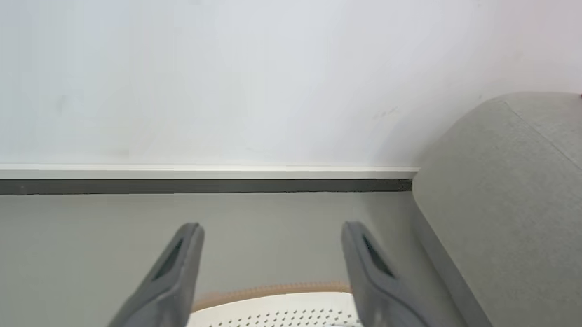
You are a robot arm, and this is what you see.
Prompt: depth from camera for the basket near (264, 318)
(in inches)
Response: Its depth is about 17 in.

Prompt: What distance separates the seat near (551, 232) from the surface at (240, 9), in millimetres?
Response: It's about 504 mm.

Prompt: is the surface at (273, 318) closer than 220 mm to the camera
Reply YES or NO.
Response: NO.

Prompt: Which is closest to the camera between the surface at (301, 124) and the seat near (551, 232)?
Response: The seat near (551, 232) is in front.

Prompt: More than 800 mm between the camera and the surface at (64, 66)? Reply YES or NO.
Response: NO.

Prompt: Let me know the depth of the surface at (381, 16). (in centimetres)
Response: The surface at (381, 16) sits about 57 cm away.

